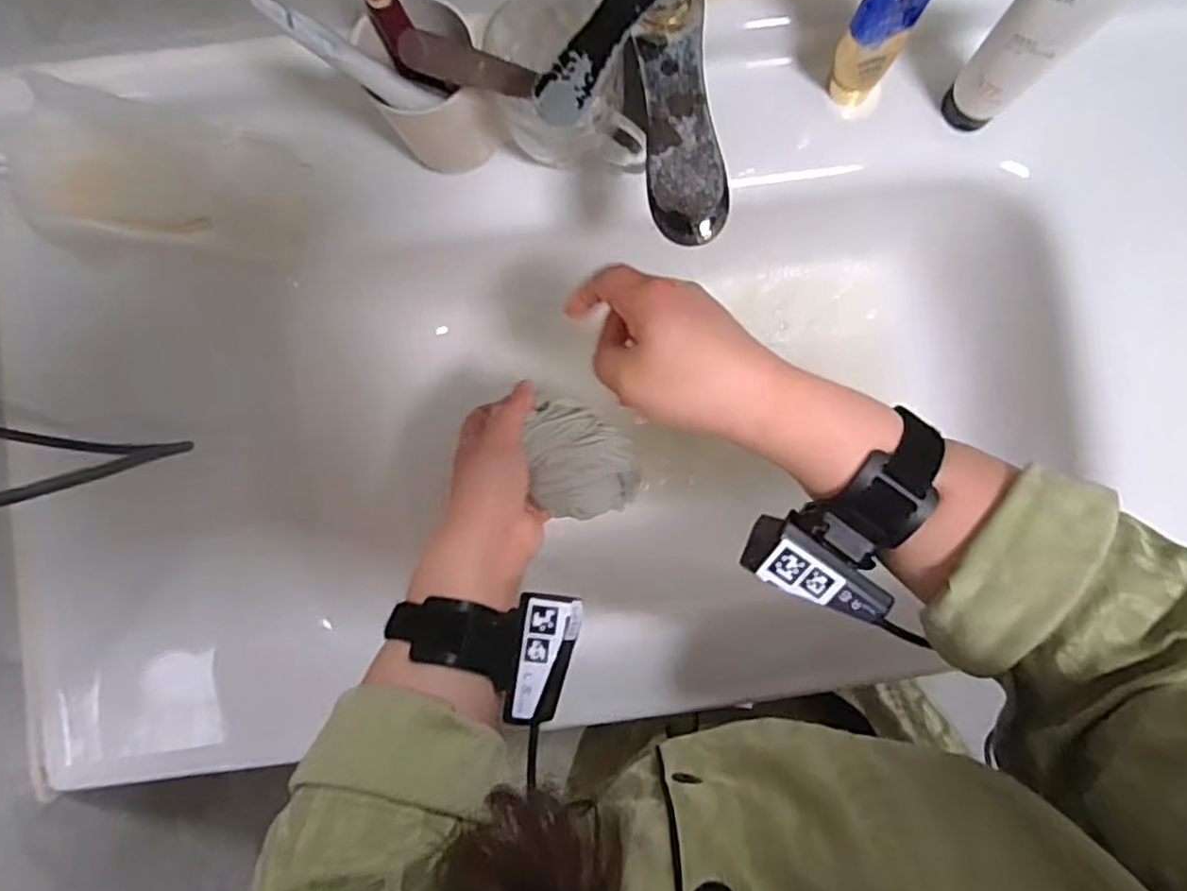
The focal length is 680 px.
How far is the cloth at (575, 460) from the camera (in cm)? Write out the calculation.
Edges: (581, 404), (581, 520)
Real span ≈ 8.1 cm
Apparent span = 520 − 404 = 116 px
Depth = focal length × real span ÷ apparent span = 680 × 8.1 ÷ 116 = 47.5 cm
